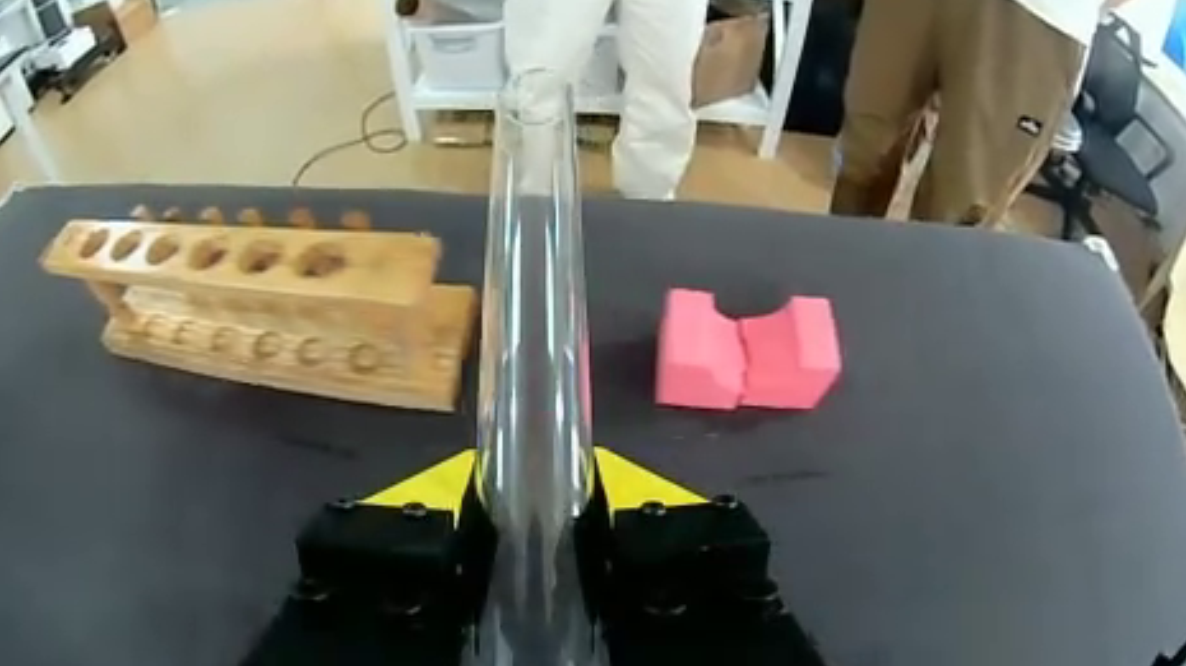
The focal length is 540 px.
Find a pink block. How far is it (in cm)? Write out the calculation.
Position in the image: (700, 343)
Edge pixels: (698, 405), (706, 293)
Span in the image = √((706 − 698)² + (405 − 293)²) = 112 px
Physical span ≈ 5.2 cm
Depth = focal length × physical span / span in the image = 540 × 5.2 / 112 = 25.1 cm
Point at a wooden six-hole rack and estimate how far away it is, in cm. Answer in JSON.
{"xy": [343, 289], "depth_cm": 18.7}
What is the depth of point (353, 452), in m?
0.231
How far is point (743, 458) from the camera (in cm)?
22.8
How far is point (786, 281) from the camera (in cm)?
30.0
